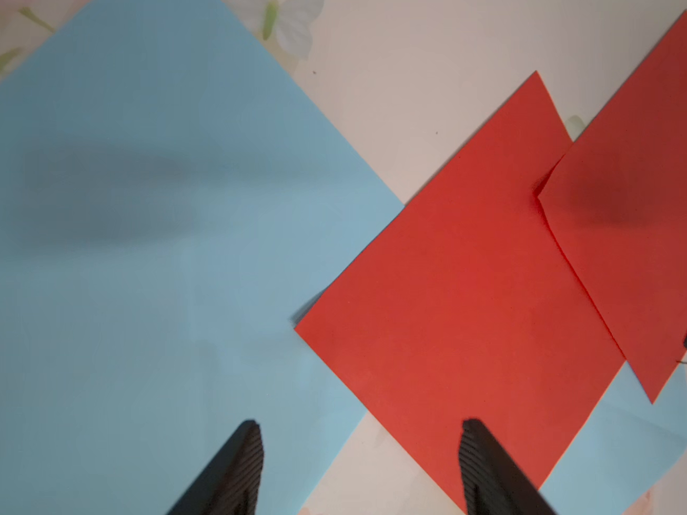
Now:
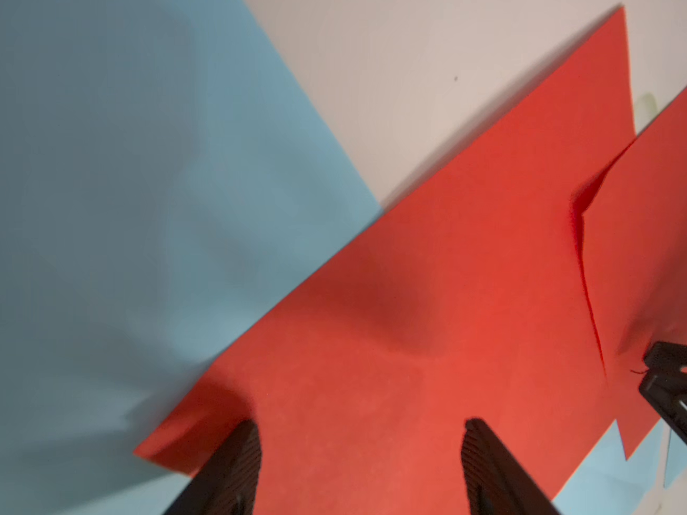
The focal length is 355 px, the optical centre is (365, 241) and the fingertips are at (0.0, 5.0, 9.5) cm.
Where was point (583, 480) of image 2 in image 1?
[607, 415]
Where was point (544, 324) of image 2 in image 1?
[532, 276]
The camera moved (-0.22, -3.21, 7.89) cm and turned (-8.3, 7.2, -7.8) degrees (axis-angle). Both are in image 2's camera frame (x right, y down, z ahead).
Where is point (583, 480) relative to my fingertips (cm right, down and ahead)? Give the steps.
Match in image 1: (607, 415)
Lens distortion: small
With the camera's turn undone = (607, 415) rotated by (8.3, -7.2, 7.8) degrees = (516, 370)
Disparity in y = 370 - 480 = -110 px
Pixels from centre = 370 - 241 = 129 px
Depth = (focal length * move down - pixels from centre * move ahead) / disparity = (355 * (-3.21) - 129 * 7.89) / (-110) = (-1139.55 - 1017.81) / (-110) = -2157.36 / (-110) = 19.6 cm
Right of the camera: about 12.1 cm
Down from the camera: about 12.4 cm
Offset = (right, down, depth) - fingertips = (12.1, 12.4, 19.6) - (0.0, 5.0, 9.5) = (12.1, 7.4, 10.1) cm
Between the fingers? no
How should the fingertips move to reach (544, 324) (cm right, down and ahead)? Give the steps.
Match in image 1: (532, 276)
Lens distortion: small
With the camera's turn undone = (532, 276) rotated by (8.3, -7.2, 7.8) degrees = (477, 242)
Disparity in y = 242 - 324 = -82 px
Pixels from centre = 242 - 241 = 1 px
Depth = (focal length * move down - pixels from centre * move ahead) / disparity = (355 * (-3.21) - 1 * 7.89) / (-82) = (-1139.55 - 7.89) / (-82) = -1147.44 / (-82) = 14.0 cm
Right of the camera: about 7.1 cm
Down from the camera: about 3.1 cm
Offset = (right, down, depth) - fingertips = (7.1, 3.1, 14.0) - (0.0, 5.0, 9.5) = (7.1, -1.9, 4.5) cm
Between the fingers? no
